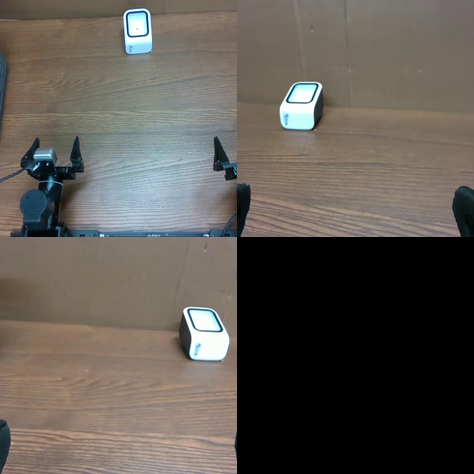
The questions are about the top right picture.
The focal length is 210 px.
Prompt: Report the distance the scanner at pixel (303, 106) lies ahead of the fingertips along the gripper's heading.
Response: 40.4 cm

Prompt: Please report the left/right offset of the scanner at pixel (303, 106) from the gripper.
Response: 12.0 cm left

